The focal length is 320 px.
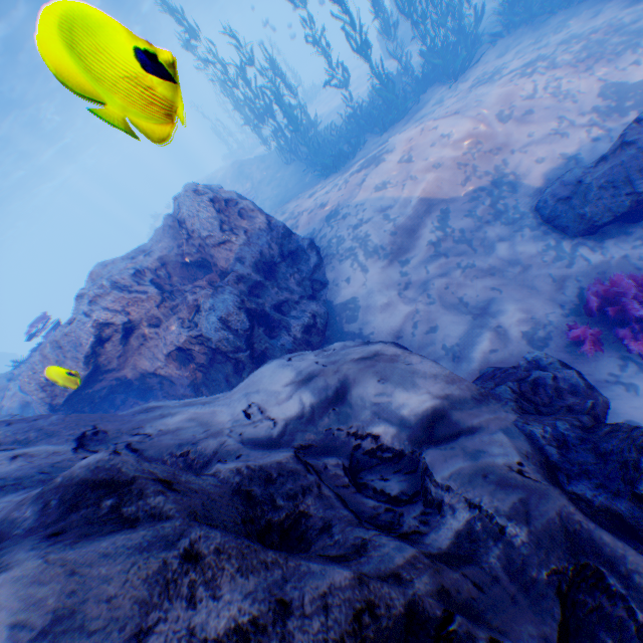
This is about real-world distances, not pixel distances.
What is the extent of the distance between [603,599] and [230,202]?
7706 mm

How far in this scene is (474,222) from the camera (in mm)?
6359

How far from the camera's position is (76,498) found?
1557 millimetres

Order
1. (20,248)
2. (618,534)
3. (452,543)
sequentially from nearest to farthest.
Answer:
(452,543) → (618,534) → (20,248)

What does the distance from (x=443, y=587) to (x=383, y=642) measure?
43 cm

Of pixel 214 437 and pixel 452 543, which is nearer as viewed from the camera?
pixel 452 543

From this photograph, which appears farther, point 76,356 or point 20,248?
point 20,248

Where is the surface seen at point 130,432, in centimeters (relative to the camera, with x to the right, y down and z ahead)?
(-197, 114, 331)

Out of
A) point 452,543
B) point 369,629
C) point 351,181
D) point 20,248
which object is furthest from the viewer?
point 20,248

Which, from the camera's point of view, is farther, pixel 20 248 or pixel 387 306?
pixel 20 248

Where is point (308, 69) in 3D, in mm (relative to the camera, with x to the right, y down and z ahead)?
(-2328, -46651, 59594)

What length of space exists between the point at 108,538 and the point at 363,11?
94.2m

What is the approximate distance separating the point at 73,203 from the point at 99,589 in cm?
9772

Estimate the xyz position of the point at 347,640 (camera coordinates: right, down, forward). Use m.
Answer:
(0.10, 1.19, 1.20)

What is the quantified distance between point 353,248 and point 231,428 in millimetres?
4887

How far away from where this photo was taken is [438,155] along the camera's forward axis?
7344 mm

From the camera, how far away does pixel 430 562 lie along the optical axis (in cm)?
173

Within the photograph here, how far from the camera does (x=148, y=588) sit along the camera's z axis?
3.92 ft

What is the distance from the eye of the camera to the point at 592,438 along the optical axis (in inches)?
110

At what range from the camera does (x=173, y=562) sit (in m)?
1.29

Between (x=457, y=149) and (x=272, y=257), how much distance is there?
15.8 feet

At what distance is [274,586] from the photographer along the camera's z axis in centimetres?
132

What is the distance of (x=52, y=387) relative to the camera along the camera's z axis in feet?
19.0
